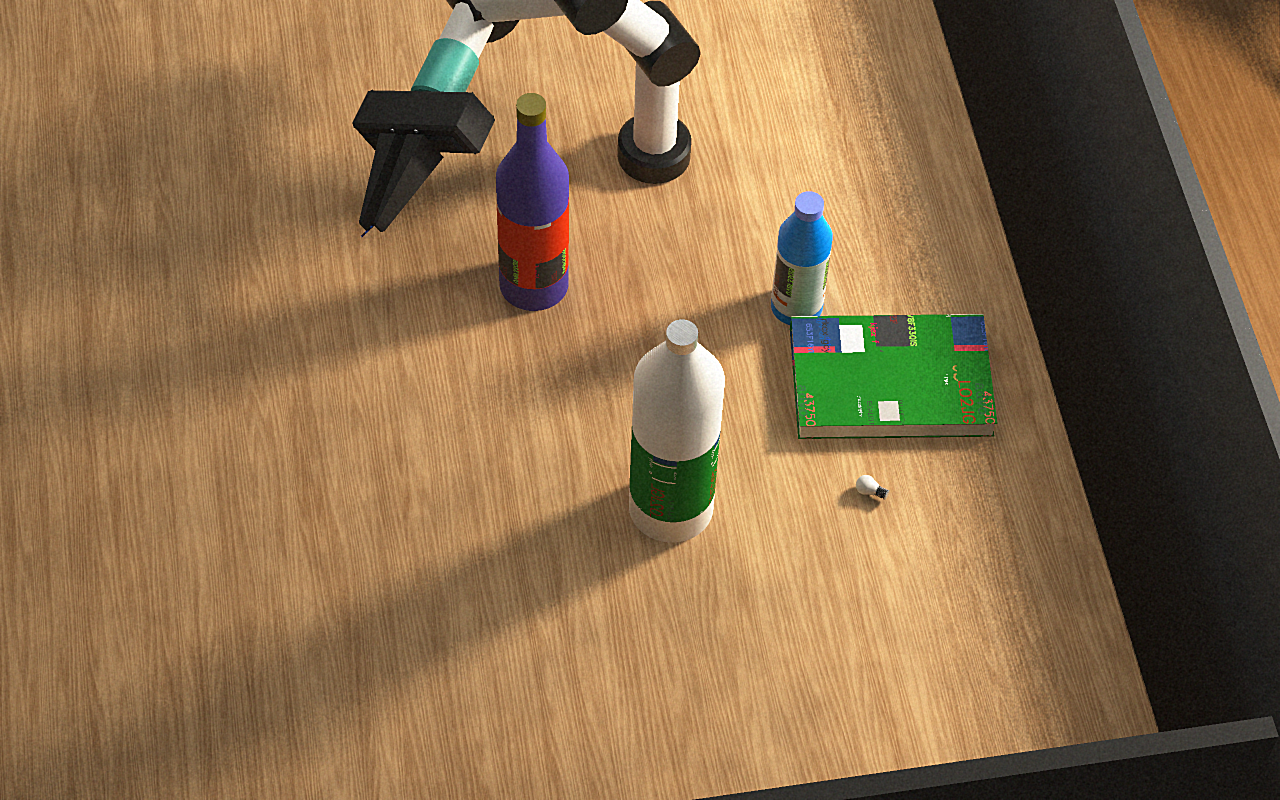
width of the bottle @ (x=802, y=260) (m): 0.05
the book @ (x=892, y=376) range from camera (m): 2.79
distance between the bulb @ (x=870, y=487) and the book @ (x=892, y=376) (m): 0.14
